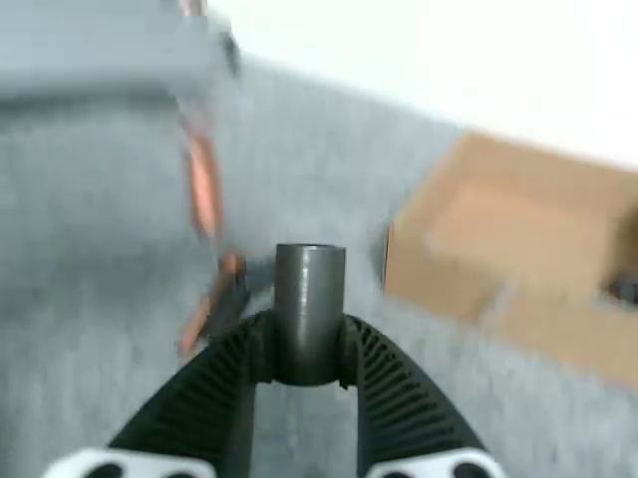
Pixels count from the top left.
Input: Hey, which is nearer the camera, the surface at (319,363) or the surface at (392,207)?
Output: The surface at (319,363), I think.
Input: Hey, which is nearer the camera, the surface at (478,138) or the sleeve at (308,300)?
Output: The sleeve at (308,300), I think.
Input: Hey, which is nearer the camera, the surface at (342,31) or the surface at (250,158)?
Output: The surface at (250,158), I think.
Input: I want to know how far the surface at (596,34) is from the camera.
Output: Its depth is about 373 mm.
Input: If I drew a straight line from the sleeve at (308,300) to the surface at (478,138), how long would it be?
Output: They're about 293 mm apart.
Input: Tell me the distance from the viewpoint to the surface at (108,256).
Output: The camera is 325 mm from the surface at (108,256).
